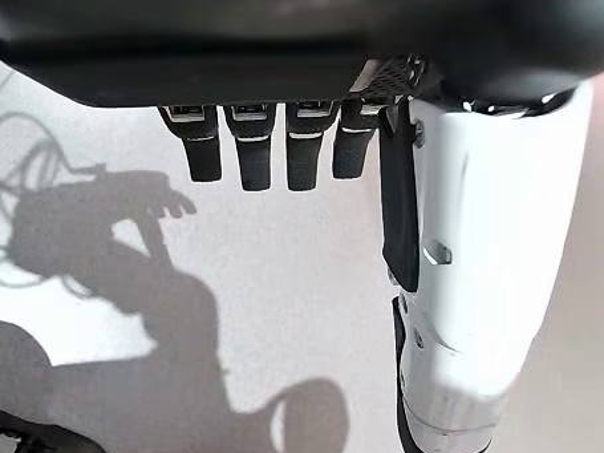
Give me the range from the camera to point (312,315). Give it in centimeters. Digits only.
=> 72.3
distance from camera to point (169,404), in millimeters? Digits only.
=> 589
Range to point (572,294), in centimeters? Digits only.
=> 107.3
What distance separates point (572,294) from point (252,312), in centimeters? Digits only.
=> 82.6
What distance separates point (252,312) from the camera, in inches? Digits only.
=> 26.3
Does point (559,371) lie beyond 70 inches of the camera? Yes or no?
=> No
